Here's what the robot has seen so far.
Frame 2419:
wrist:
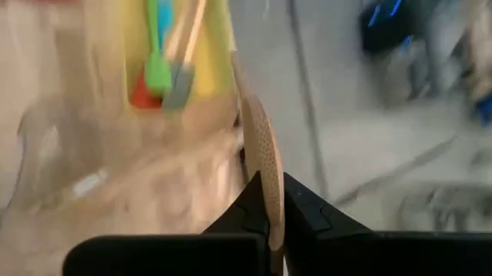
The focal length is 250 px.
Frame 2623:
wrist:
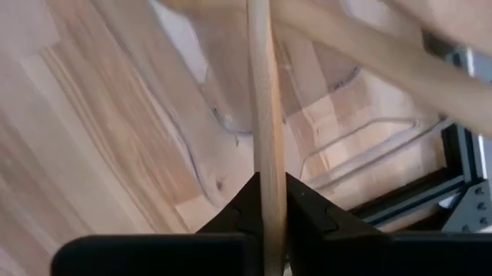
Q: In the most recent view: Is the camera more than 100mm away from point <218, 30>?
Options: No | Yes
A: Yes
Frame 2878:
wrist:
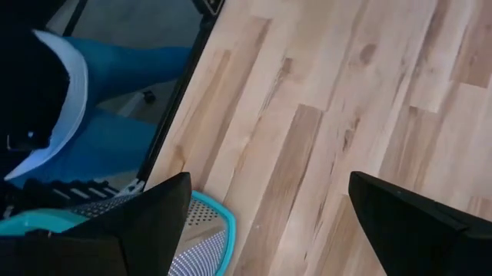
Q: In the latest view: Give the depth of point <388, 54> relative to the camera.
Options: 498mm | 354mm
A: 354mm
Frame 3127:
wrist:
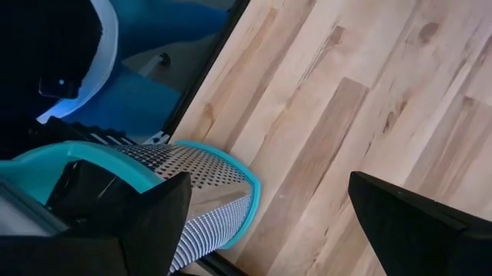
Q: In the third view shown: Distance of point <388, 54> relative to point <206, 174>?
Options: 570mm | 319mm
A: 319mm
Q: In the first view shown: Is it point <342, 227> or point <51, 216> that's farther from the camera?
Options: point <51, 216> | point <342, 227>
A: point <51, 216>
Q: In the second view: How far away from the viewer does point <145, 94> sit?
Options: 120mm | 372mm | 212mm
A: 212mm
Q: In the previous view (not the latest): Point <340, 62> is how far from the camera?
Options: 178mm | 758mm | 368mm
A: 368mm
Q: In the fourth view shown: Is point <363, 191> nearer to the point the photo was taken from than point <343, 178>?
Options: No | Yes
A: Yes
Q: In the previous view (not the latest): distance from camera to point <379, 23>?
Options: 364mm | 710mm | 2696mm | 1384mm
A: 364mm
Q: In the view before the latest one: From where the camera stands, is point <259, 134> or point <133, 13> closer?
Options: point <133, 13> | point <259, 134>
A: point <259, 134>
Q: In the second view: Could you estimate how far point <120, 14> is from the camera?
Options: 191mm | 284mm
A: 191mm
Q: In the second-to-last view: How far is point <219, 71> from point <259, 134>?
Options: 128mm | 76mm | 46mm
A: 128mm
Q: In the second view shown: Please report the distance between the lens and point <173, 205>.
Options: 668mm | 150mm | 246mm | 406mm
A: 246mm
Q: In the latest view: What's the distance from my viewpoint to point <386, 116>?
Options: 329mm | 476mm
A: 329mm
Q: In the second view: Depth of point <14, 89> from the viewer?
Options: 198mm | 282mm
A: 198mm
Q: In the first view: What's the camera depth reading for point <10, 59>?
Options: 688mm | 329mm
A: 329mm
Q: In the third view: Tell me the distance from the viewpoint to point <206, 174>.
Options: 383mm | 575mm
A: 383mm
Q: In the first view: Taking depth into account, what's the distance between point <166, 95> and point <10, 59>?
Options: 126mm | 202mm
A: 202mm
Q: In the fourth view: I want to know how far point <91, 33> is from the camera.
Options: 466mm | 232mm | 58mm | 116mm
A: 466mm
